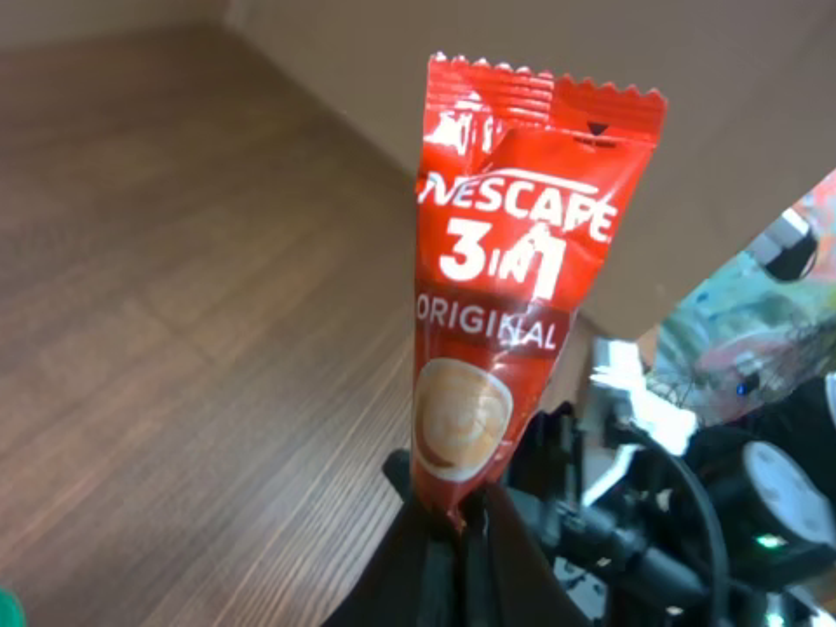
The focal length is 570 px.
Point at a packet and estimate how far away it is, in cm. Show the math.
Position in the image: (540, 140)
Edges: (473, 489), (549, 74)
Size in pixels = sqrt((549 - 473)^2 + (489 - 74)^2) = 422 px
Actual size ≈ 6.0 cm
Depth = focal length * actual size / size in pixels = 570 * 6.0 / 422 = 8.1 cm
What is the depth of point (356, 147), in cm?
81.4
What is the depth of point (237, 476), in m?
0.433
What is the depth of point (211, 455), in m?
0.432
